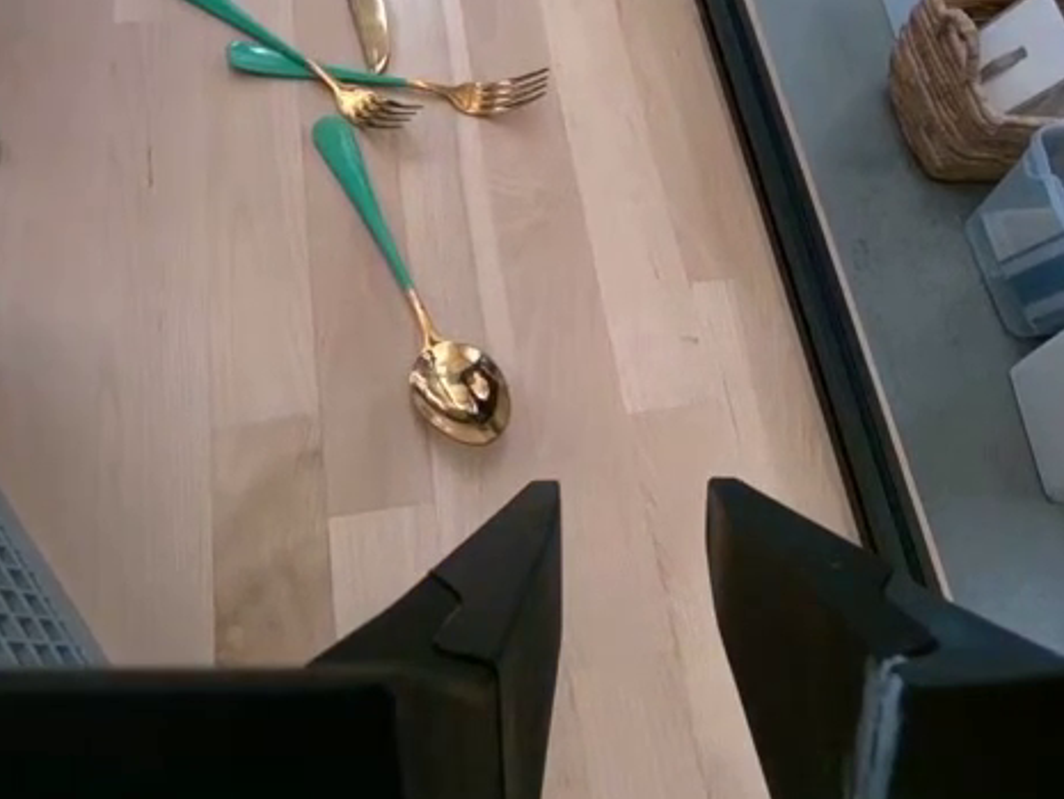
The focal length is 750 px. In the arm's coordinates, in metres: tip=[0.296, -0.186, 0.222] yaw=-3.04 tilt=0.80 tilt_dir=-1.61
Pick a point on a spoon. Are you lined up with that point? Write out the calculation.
Spoon: pixel (456, 378)
Where the gripper would land if lowered vertically: (506, 660)
Error right in the image ≈ -0.028 m
Error up in the image ≈ 0.117 m
Image right, in the arm's axes = (cos(yaw), sin(yaw)) = (cos(-3.04), sin(-3.04)) = (-0.995, -0.101)
Image up, in the arm's axes = (-sin(yaw), cos(yaw)) = (0.101, -0.995)
Move = error right * image right + error up * image up = -0.028 * (-0.995, -0.101) + 0.117 * (0.101, -0.995) = (0.040, -0.114) m
New position = tip + move = (0.296, -0.186) + (0.040, -0.114) = (0.336, -0.300) m
Length of the move = sqrt(0.040^2 + (-0.114)^2) = 0.121 m
Lined up (within 0.02 m)? 0.121 >= 0.02, so no
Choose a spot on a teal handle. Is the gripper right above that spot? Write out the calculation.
Teal handle: pixel (335, 136)
Where the gripper would land if lowered vertically: (506, 660)
Error right in the image ≈ -0.099 m
Error up in the image ≈ 0.254 m
Image right, in the arm's axes = (cos(yaw), sin(yaw)) = (cos(-3.04), sin(-3.04)) = (-0.995, -0.101)
Image up, in the arm's axes = (-sin(yaw), cos(yaw)) = (0.101, -0.995)
Move = error right * image right + error up * image up = -0.099 * (-0.995, -0.101) + 0.254 * (0.101, -0.995) = (0.124, -0.243) m
New position = tip + move = (0.296, -0.186) + (0.124, -0.243) = (0.420, -0.429) m
Length of the move = sqrt(0.124^2 + (-0.243)^2) = 0.273 m
Lined up (within 0.02 m)? 0.273 >= 0.02, so no
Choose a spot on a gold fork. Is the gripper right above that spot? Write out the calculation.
Gold fork: pixel (481, 99)
Where the gripper would land if lowered vertically: (506, 660)
Error right in the image ≈ -0.024 m
Error up in the image ≈ 0.289 m
Image right, in the arm's axes = (cos(yaw), sin(yaw)) = (cos(-3.04), sin(-3.04)) = (-0.995, -0.101)
Image up, in the arm's axes = (-sin(yaw), cos(yaw)) = (0.101, -0.995)
Move = error right * image right + error up * image up = -0.024 * (-0.995, -0.101) + 0.289 * (0.101, -0.995) = (0.053, -0.285) m
New position = tip + move = (0.296, -0.186) + (0.053, -0.285) = (0.349, -0.471) m
Length of the move = sqrt(0.053^2 + (-0.285)^2) = 0.290 m
Lined up (within 0.02 m)? 0.290 >= 0.02, so no
